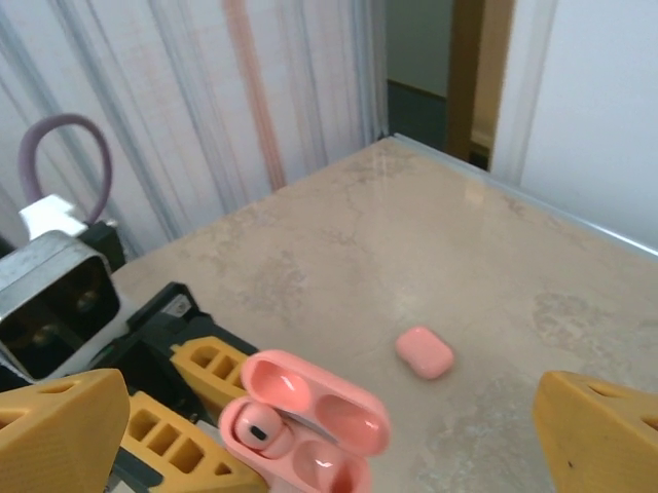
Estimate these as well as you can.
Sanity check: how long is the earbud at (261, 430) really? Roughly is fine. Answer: I'd say 22 millimetres.
